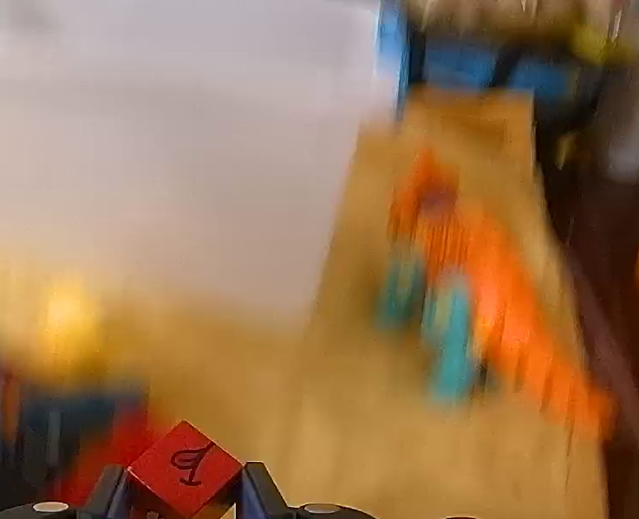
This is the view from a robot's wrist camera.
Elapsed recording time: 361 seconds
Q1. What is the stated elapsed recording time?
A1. 361 seconds

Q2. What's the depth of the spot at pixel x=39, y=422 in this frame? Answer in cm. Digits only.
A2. 22.4

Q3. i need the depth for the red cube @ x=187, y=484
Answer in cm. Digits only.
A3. 12.8

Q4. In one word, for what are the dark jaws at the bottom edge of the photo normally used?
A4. Grasping

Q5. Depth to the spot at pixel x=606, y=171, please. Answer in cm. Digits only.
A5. 59.8

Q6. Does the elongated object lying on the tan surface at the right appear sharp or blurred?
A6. Blurred

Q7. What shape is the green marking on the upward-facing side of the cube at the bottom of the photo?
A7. The marking on the cube is black rather than green, and it resembles a looped handwritten character.

